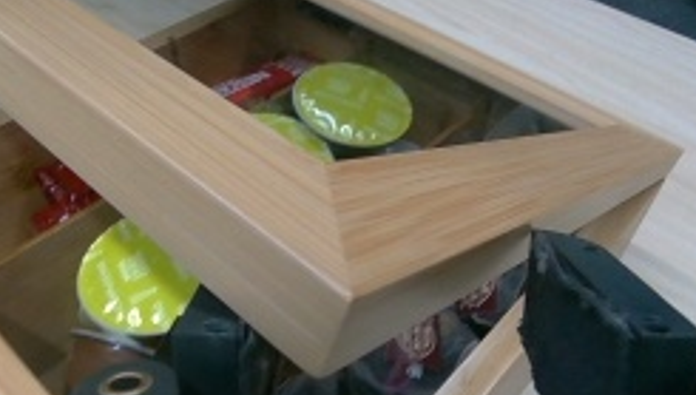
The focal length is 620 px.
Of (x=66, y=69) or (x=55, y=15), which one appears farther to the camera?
(x=55, y=15)

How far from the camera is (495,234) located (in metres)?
0.099

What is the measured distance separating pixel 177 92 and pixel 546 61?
38.7 cm

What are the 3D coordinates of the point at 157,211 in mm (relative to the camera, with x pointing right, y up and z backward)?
(-26, -2, -86)

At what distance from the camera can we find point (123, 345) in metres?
0.202

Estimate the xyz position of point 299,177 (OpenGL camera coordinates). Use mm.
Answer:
(-7, 3, -91)

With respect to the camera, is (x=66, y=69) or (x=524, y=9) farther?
(x=524, y=9)

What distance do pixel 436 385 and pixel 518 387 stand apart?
0.059 metres

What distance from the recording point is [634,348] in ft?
0.218

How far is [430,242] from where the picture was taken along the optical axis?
87mm

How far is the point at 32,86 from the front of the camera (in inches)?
3.81

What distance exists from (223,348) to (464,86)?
239 millimetres

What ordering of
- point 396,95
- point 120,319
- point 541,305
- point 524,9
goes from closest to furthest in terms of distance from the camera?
point 541,305 < point 120,319 < point 396,95 < point 524,9

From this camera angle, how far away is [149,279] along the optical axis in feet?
0.635

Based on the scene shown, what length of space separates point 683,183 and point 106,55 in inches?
13.52

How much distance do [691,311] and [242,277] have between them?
0.927 feet

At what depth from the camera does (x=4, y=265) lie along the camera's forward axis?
209mm

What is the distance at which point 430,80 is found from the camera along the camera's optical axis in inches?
11.61

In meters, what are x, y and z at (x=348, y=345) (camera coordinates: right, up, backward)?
(0.000, -0.018, -0.075)

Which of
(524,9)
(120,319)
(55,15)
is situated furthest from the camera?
(524,9)

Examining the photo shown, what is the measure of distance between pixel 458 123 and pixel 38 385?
0.197 meters

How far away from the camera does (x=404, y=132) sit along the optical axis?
0.900 feet

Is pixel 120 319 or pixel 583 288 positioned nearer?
pixel 583 288
